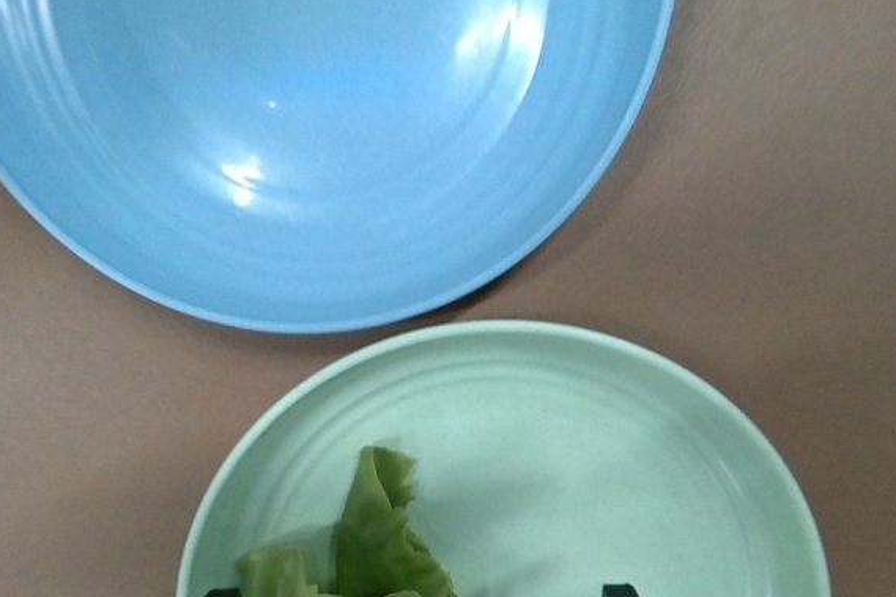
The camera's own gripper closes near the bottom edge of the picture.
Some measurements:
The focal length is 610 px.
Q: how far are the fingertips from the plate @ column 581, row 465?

~6.3 centimeters

